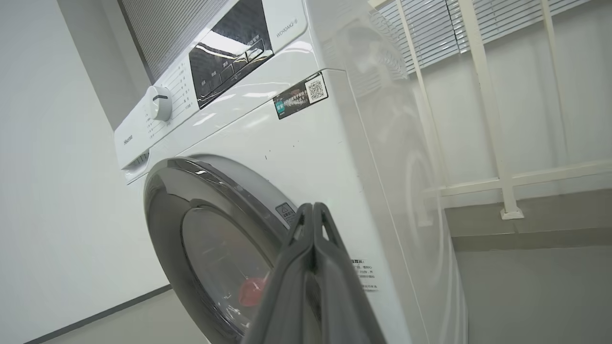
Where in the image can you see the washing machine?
[311, 157]

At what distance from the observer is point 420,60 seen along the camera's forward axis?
92.3cm

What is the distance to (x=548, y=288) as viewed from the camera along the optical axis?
640 millimetres

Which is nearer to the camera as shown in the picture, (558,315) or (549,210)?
(558,315)

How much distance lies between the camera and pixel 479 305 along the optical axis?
68.2cm

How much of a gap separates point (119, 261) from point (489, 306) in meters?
2.00

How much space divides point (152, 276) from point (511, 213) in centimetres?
211.9

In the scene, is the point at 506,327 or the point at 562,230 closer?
the point at 506,327

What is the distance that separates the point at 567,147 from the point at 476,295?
59.5 centimetres

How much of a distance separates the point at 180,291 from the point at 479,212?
1094mm

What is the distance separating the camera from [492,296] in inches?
27.27

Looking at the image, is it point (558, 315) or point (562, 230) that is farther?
point (562, 230)

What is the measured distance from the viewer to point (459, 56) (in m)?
0.85

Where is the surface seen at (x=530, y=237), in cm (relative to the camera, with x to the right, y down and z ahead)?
(75.9, 22.6, 76.9)

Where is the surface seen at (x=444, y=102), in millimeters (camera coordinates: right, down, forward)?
(550, -272, 922)

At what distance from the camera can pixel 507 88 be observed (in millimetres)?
809

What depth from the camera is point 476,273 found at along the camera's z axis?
2.574 feet

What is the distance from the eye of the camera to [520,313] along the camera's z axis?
0.61 m
